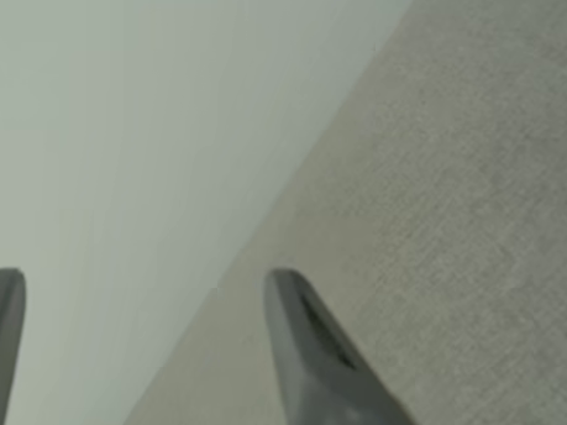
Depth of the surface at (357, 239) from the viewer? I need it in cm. 33.0
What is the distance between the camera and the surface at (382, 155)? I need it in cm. 35.0
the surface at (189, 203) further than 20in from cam Yes
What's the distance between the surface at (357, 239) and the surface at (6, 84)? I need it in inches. 16.8
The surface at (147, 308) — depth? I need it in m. 0.730
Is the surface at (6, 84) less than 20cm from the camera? No
